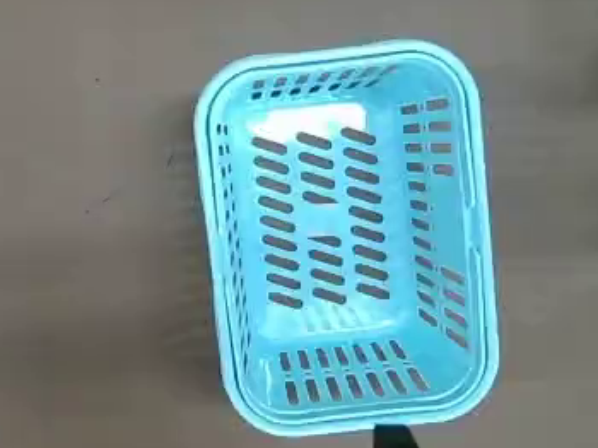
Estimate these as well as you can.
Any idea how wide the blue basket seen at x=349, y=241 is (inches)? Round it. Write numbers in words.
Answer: Eight inches.
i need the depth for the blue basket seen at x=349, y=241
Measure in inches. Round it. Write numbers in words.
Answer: Twenty-four inches.
